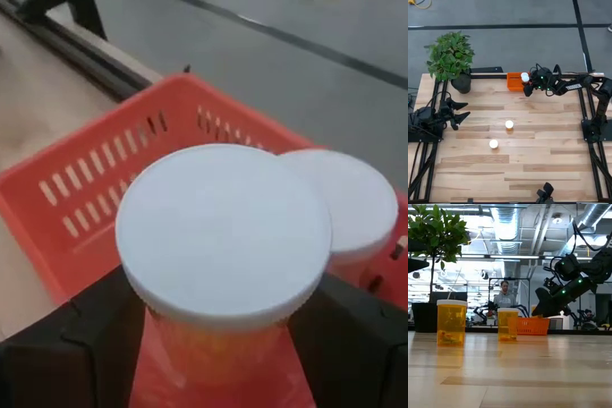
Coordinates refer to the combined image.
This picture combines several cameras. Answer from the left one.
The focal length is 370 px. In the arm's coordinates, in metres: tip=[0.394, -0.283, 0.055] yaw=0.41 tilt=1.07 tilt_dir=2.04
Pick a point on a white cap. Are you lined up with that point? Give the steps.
White cap: pixel (223, 233)
Spot straight below the gripper: (214, 268)
Gap right in the picture ≈ 0.003 m
Gap up in the picture ≈ -0.013 m (measured parallel to the ground, though from here the point appears above the landing spot)
Picture right, in the arm's axes = (cos(yaw), sin(yaw)) = (cos(0.41), sin(0.41)) = (0.917, 0.399)
Picture up, in the arm's axes = (-sin(yaw), cos(yaw)) = (-0.399, 0.917)
Move = gap right × picture right + gap up × picture up = 0.003 × (0.917, 0.399) + (-0.013) × (-0.399, 0.917) = (0.008, -0.011) m
Goal = tip + move = (0.394, -0.283) + (0.008, -0.011) = (0.402, -0.294) m
Length of the move = √(0.008² + (-0.011)²) = 0.014 m
Lined up (within 0.02 m)? 0.014 < 0.02, so yes
